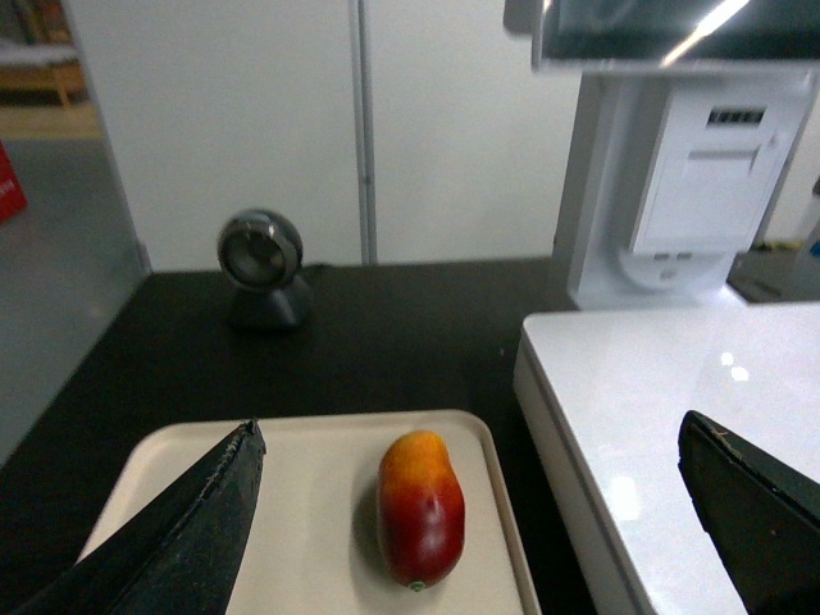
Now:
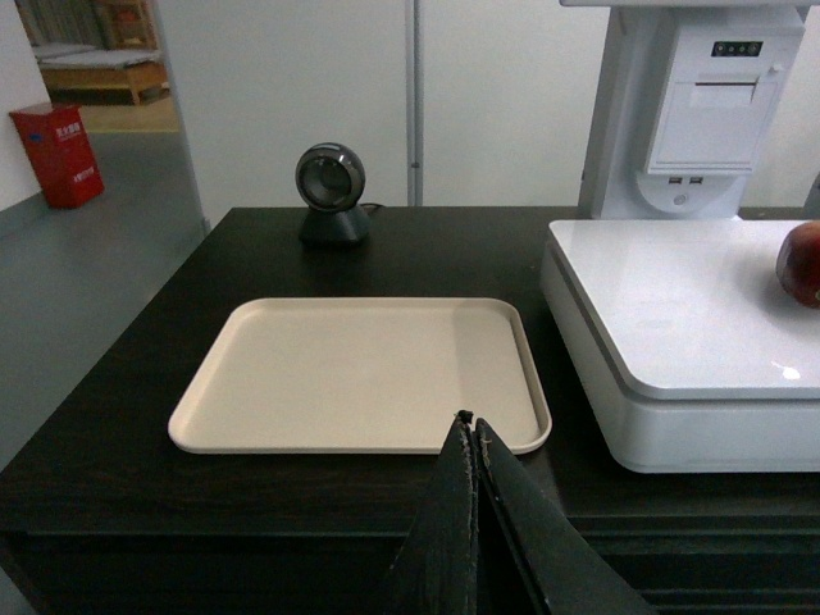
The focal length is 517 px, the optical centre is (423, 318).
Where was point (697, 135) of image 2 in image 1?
[689, 211]
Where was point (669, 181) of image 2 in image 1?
[655, 256]
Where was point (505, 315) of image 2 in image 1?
[475, 434]
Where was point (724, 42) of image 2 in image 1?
[721, 109]
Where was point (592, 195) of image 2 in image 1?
[567, 267]
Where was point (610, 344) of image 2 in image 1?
[616, 543]
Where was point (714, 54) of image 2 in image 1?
[710, 124]
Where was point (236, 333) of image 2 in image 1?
[140, 478]
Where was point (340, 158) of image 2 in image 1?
[270, 231]
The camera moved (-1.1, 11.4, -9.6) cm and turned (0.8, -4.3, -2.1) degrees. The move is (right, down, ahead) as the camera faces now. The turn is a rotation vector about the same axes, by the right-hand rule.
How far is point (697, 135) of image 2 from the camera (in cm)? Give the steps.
Same point in image 1: (689, 211)
Lens distortion: small
Without the rotation = (689, 211) rotated by (-0.8, 4.3, 2.1) degrees = (743, 225)
Disparity in y = 225 - 135 = 90 px
Pixels from centre = 225 - 318 = -93 px
Depth = (focal length * move down - pixels from centre * move ahead) / disparity = (517 * 11.4 - (-93) * (-9.6)) / 90 = (5893.8 - 892.8) / 90 = 5001 / 90 = 55.6 cm
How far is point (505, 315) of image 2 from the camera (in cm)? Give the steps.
Same point in image 1: (475, 434)
Lens distortion: small
Without the rotation = (475, 434) rotated by (-0.8, 4.3, 2.1) degrees = (510, 445)
Disparity in y = 445 - 315 = 130 px
Pixels from centre = 445 - 318 = 127 px
Depth = (focal length * move down - pixels from centre * move ahead) / disparity = (517 * 11.4 - 127 * (-9.6)) / 130 = (5893.8 - (-1219.2)) / 130 = 7113 / 130 = 54.7 cm
